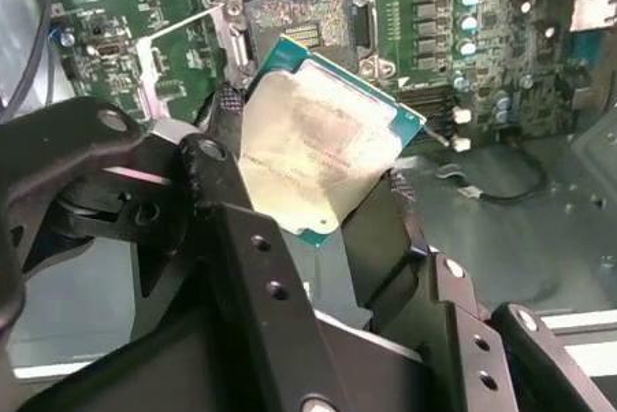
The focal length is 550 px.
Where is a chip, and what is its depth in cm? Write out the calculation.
Location: (320, 149)
Endpoints: (243, 104), (374, 185)
Apparent size = √((374 − 243)² + (185 − 104)²) = 154 px
Actual size ≈ 4.2 cm
Depth = focal length × actual size / apparent size = 550 × 4.2 / 154 = 15.0 cm
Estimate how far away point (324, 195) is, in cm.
15.2
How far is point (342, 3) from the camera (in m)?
0.295
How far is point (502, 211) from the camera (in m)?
0.303
